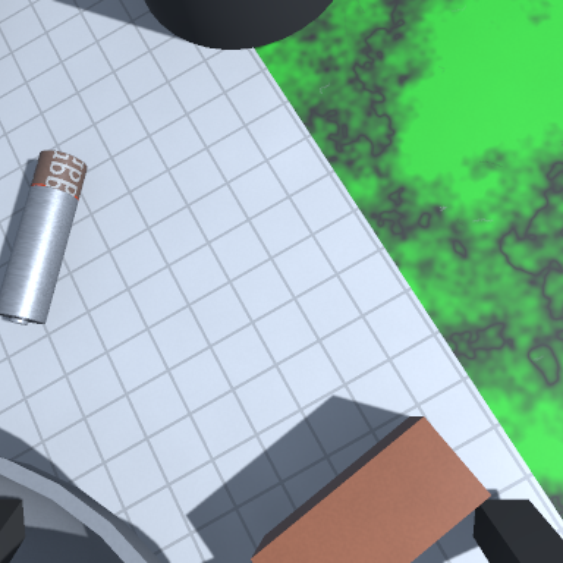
offset fingertips→the battery, gripper frame, all three axes
Roughly is fine.
59 millimeters left, 62 millimeters up and 38 millimeters forward.

What is the separation between the fingertips and the block? Roughly is fine.
32 millimeters.

Side offset from my fingertips to the point at x=355, y=44? Roughly is fine.
33 millimeters right.

sideways move needed to align with the point at x=282, y=31? Roughly is fine.
10 millimeters right.

